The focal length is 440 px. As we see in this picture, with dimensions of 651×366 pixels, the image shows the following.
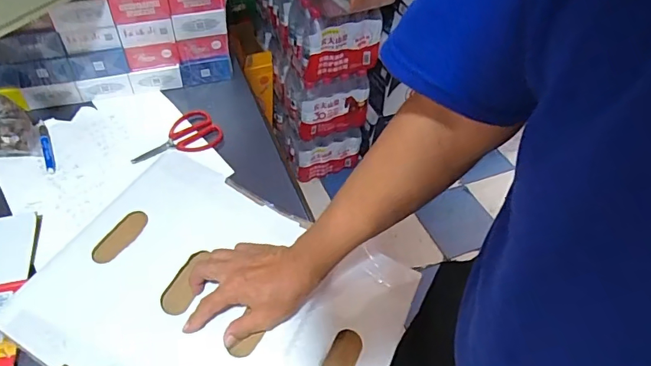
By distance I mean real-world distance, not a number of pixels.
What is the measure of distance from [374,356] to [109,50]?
0.624m

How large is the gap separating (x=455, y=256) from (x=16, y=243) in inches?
49.18

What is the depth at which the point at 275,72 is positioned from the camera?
5.078 feet

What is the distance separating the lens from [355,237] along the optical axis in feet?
1.493

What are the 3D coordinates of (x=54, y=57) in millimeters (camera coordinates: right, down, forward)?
(-450, -208, 679)

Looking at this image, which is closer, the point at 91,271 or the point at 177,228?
the point at 91,271

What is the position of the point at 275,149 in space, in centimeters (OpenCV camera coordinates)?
(-8.2, -5.4, 71.4)

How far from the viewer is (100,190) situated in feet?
2.067

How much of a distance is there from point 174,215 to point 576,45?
496mm

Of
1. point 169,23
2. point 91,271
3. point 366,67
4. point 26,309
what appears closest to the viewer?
point 26,309

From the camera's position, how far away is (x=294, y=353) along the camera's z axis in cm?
50.0

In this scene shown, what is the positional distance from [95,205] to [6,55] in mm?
301

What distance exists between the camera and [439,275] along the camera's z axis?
58.1cm

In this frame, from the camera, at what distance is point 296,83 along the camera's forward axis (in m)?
1.400

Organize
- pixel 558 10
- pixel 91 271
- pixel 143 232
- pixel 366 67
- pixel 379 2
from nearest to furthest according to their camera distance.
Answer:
pixel 558 10, pixel 91 271, pixel 143 232, pixel 379 2, pixel 366 67

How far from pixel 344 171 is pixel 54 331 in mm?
1272

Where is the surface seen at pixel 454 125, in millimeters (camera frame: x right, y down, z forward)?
(110, -50, 393)

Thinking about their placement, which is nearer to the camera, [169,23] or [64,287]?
[64,287]

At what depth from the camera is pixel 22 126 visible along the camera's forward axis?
659mm

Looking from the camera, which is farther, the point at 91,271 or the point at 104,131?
the point at 104,131

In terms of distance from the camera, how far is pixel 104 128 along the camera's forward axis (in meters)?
0.712

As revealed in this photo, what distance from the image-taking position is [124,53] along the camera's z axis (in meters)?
0.721

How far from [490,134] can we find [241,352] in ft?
1.133
